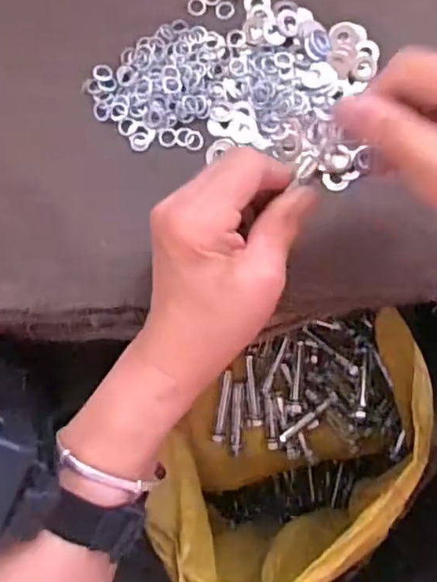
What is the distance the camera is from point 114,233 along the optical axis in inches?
13.87

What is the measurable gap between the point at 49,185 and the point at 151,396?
0.15 metres

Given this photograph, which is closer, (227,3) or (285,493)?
(227,3)

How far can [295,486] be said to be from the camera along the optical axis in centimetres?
64.5

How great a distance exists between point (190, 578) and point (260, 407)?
0.446 feet

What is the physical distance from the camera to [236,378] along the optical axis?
49.0cm

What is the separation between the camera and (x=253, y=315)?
28.6cm

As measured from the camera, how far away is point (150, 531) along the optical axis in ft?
1.42

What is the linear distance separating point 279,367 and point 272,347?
0.71 inches

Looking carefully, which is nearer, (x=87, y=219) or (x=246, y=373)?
(x=87, y=219)

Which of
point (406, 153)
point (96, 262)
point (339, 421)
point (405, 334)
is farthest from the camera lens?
point (339, 421)

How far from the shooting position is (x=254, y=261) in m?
0.28

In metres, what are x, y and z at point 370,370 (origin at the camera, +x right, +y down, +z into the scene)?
(0.123, 0.064, 0.485)

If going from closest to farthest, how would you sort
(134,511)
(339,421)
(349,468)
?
(134,511)
(339,421)
(349,468)

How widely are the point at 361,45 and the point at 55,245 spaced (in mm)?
228

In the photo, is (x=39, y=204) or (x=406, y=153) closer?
(x=406, y=153)

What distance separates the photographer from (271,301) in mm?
290

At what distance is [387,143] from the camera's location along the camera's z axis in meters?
0.26

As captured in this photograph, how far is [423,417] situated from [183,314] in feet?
0.64

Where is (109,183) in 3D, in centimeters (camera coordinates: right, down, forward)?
(-6.6, -6.5, 35.5)

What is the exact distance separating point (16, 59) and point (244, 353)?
276mm

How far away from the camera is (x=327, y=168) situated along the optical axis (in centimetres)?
36.4

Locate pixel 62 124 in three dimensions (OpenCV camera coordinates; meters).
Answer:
(-0.095, -0.101, 0.356)
